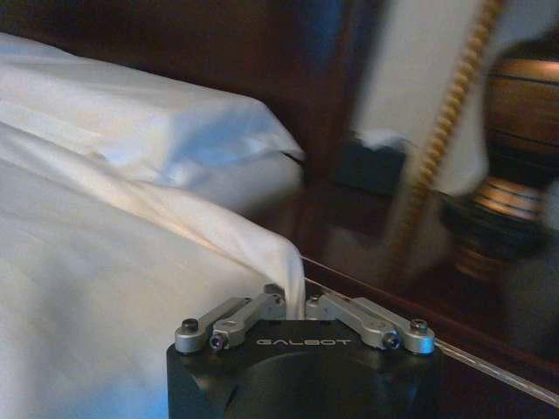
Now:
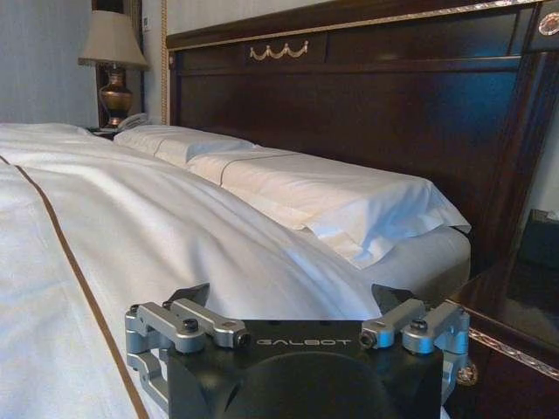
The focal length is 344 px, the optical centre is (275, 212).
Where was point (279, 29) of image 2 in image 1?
out of view
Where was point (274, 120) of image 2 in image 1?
[92, 25]
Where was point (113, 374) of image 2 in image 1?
out of view
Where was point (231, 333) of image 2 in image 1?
moved
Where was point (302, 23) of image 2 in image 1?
out of view
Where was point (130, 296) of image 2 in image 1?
out of view
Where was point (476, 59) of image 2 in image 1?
out of view
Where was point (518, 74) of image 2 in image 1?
out of view
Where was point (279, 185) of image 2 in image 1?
[67, 99]
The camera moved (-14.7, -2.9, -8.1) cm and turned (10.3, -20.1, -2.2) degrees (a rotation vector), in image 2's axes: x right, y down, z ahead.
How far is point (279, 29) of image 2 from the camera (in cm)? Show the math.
Same point in image 1: out of view, so can't triangulate
Depth by eye ≈ 134.3 cm
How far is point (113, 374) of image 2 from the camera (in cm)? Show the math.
Same point in image 1: out of view, so can't triangulate
Depth by eye ≈ 23.6 cm
